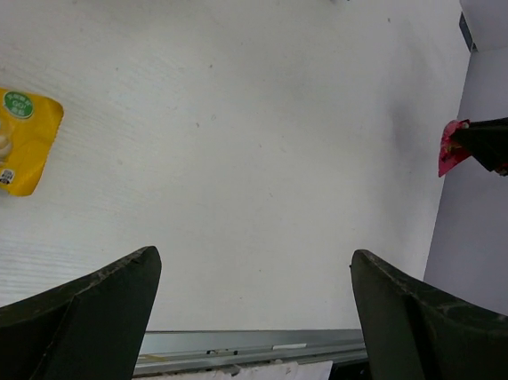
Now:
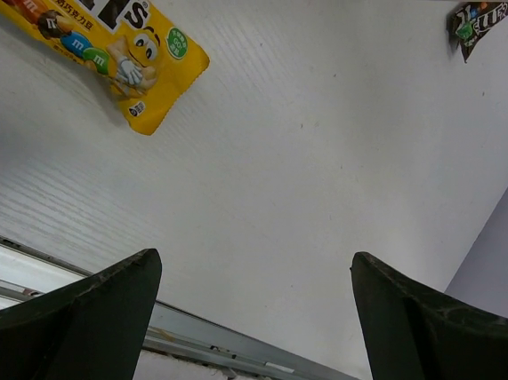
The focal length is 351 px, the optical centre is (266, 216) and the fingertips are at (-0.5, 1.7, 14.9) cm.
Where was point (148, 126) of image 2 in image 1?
[28, 186]
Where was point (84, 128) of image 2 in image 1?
out of view
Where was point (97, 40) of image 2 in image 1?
out of view
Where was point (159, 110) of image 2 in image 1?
[35, 168]
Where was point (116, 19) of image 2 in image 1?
out of view
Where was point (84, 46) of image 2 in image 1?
out of view
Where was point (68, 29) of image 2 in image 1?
out of view
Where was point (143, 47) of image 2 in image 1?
out of view
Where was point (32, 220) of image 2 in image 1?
out of view
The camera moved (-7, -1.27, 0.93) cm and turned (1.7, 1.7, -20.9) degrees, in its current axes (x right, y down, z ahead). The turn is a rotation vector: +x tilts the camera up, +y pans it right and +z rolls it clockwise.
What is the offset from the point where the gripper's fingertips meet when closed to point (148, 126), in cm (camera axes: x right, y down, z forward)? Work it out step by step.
Match in image 1: (28, 186)
Lens distortion: small
With the camera's turn undone = (28, 186) rotated by (-1.7, -1.7, 20.9) degrees = (39, 110)
Shift in x = 39 − 148 = -109 px
Pixels from centre = 39 − 266 = -227 px
Depth = (focal length × move right − pixels from centre × move ahead) ÷ shift = (351 × (-7) − (-227) × 0.93) ÷ (-109) = (-2457 − (-211.11)) ÷ (-109) = -2245.89 ÷ (-109) = 20.6 cm
Right of the camera = (x − centre x) × depth ÷ focal length = (148 − 266) × 20.6 ÷ 351 = -6.9 cm
Down from the camera = (y − centre y) × depth ÷ focal length = (126 − 216) × 20.6 ÷ 351 = -5.3 cm
Offset = (right, down, depth) − fingertips = (-6.9, -5.3, 20.6) − (-0.5, 1.7, 14.9) = (-6.4, -7.0, 5.7) cm
If I closed now, would that point be between the fingertips? no
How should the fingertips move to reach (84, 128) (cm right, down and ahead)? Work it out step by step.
Match in image 1: out of view, so can't triangulate
Depth ≈ 19.6 cm
Right of the camera ≈ -10.3 cm
Down from the camera ≈ -5.0 cm
Offset = (right, down, depth) − fingertips = (-10.3, -5.0, 19.6) − (-0.5, 1.7, 14.9) = (-9.8, -6.7, 4.7) cm
If I closed now, would that point be between the fingertips? no
